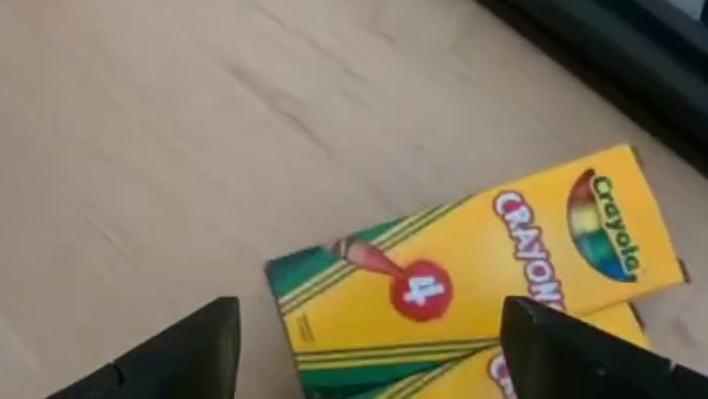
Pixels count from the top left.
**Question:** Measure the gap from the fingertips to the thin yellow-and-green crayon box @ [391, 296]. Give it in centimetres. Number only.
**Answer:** 2.2

